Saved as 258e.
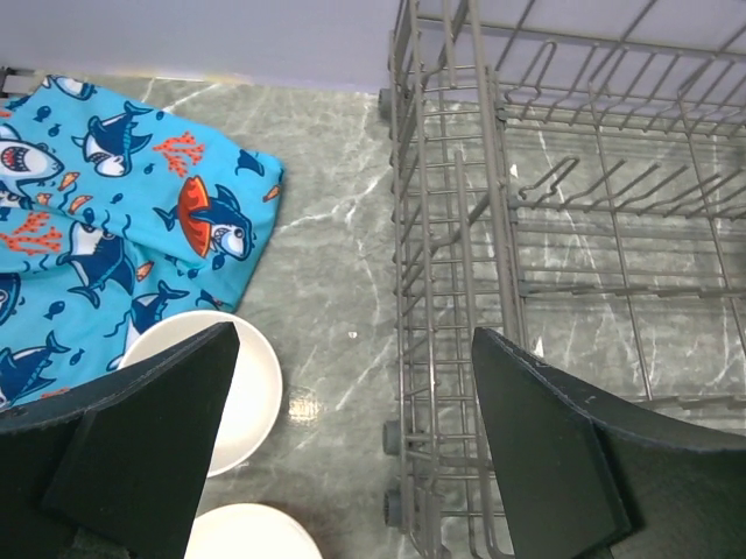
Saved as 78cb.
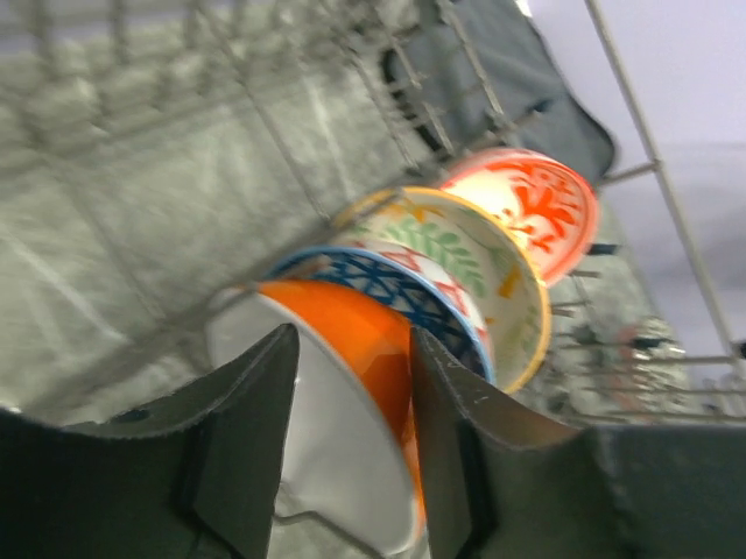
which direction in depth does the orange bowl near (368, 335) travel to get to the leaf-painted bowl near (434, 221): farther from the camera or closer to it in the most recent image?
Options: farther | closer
farther
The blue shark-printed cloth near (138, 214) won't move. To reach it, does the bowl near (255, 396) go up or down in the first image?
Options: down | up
up
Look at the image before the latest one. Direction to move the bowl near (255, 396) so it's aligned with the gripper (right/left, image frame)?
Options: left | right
right
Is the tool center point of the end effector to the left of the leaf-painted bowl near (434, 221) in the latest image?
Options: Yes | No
Yes
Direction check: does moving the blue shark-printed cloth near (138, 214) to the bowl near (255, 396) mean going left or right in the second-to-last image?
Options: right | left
right
